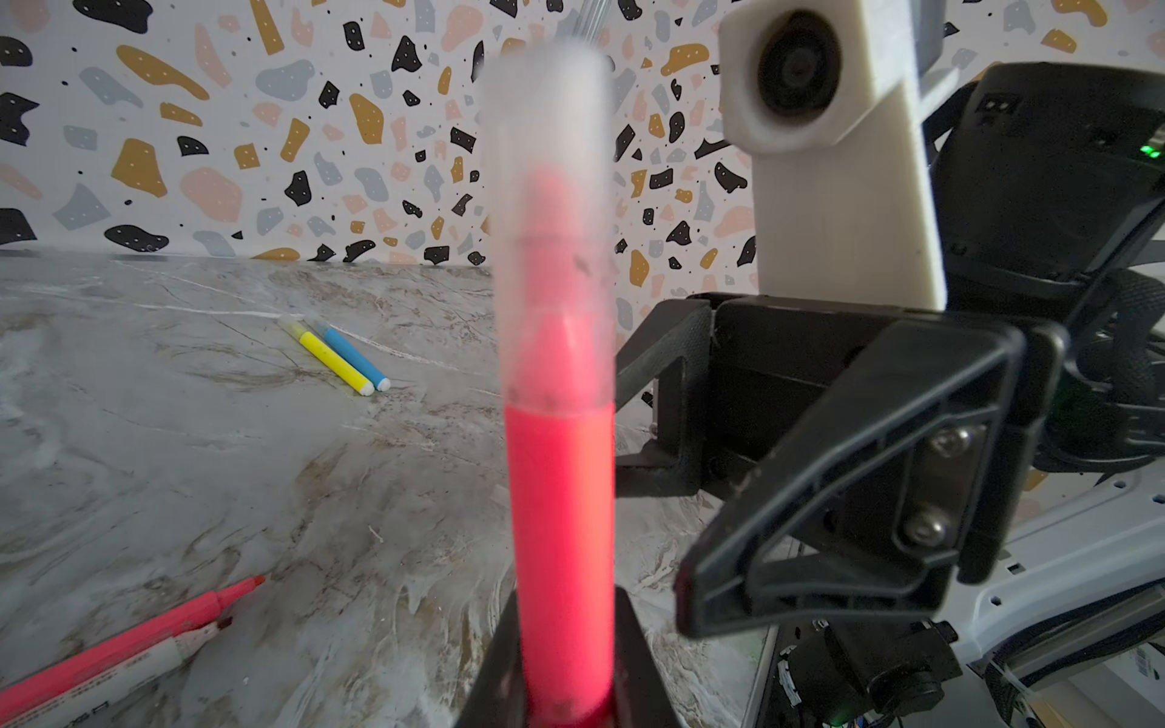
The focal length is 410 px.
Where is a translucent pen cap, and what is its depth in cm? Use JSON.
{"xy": [548, 87], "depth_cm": 4.2}
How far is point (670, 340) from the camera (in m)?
0.13
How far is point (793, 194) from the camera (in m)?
0.12
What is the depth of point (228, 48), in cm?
42.8
